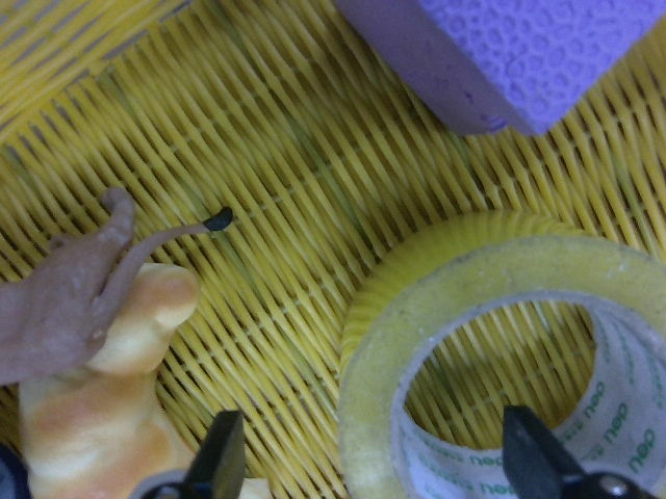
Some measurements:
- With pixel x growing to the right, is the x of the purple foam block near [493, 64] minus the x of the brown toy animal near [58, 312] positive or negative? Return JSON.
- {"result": "positive"}
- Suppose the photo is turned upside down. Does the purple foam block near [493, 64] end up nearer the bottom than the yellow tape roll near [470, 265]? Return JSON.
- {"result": "yes"}
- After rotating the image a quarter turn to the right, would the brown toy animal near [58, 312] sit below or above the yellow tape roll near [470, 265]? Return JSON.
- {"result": "above"}
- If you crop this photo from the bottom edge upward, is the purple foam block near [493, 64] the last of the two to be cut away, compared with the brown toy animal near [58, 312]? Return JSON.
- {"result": "yes"}
